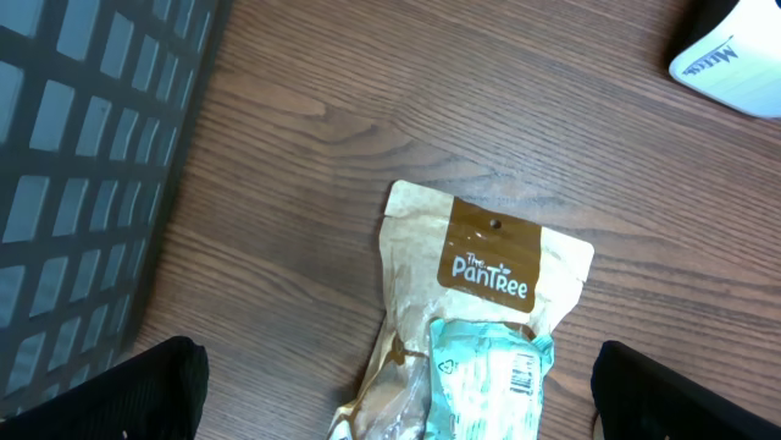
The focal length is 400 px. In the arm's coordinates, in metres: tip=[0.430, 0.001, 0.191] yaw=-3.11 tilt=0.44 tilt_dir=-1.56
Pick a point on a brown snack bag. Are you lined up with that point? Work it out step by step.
Brown snack bag: at (478, 267)
Where the gripper would land: (387, 268)
Gap right in the image ≈ 0.060 m
Gap up in the image ≈ 0.002 m
Image right, in the arm's axes = (cos(yaw), sin(yaw)) = (cos(-3.11), sin(-3.11)) = (-1.000, -0.032)
Image up, in the arm's axes = (-sin(yaw), cos(yaw)) = (0.032, -1.000)
Move = gap right × image right + gap up × image up = 0.060 × (-1.000, -0.032) + 0.002 × (0.032, -1.000) = (-0.060, -0.004) m
New position = tip + move = (0.430, 0.001) + (-0.060, -0.004) = (0.370, -0.003) m
Distance to move = √((-0.060)² + (-0.004)²) = 0.060 m
Lined up (within 0.02 m)? 0.060 ≥ 0.02, so no
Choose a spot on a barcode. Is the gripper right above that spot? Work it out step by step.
Barcode: at (521, 380)
Where the gripper would land: (387, 268)
Gap right in the image ≈ 0.081 m
Gap up in the image ≈ -0.063 m
Image right, in the arm's axes = (cos(yaw), sin(yaw)) = (cos(-3.11), sin(-3.11)) = (-1.000, -0.032)
Image up, in the arm's axes = (-sin(yaw), cos(yaw)) = (0.032, -1.000)
Move = gap right × image right + gap up × image up = 0.081 × (-1.000, -0.032) + (-0.063) × (0.032, -1.000) = (-0.083, 0.060) m
New position = tip + move = (0.430, 0.001) + (-0.083, 0.060) = (0.347, 0.061) m
Distance to move = √((-0.083)² + 0.060²) = 0.102 m
Lined up (within 0.02 m)? 0.102 ≥ 0.02, so no
